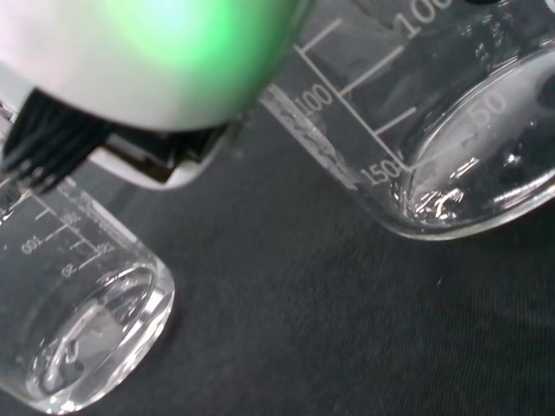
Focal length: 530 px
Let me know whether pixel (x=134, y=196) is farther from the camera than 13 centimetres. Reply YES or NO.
YES

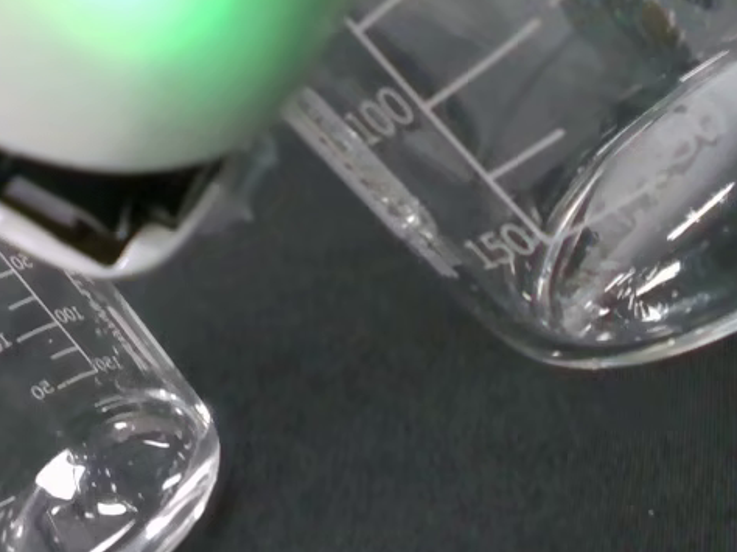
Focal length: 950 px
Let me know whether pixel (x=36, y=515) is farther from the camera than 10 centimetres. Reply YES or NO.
YES

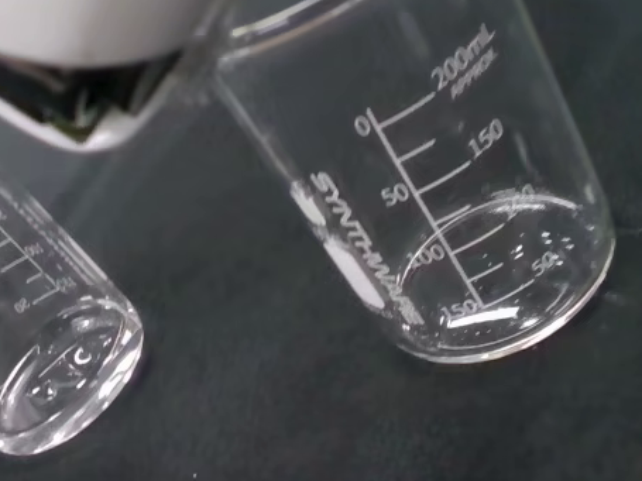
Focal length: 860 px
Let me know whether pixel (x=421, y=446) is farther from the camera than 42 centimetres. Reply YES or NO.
NO

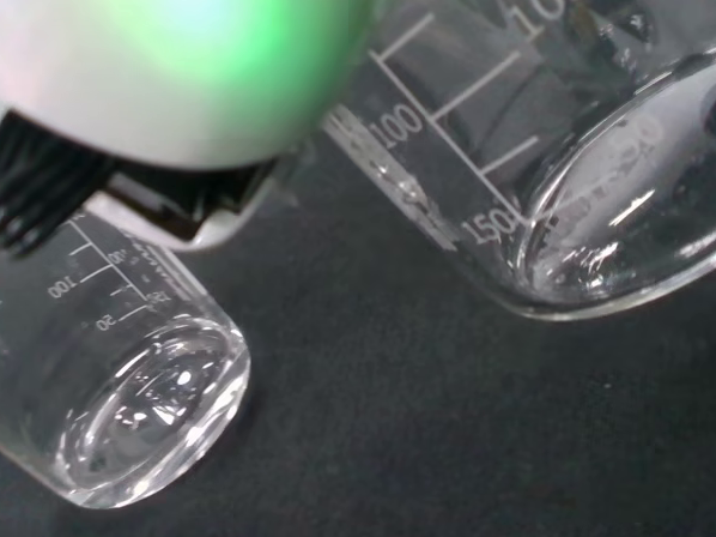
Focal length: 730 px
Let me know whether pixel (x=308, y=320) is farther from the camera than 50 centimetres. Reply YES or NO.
NO

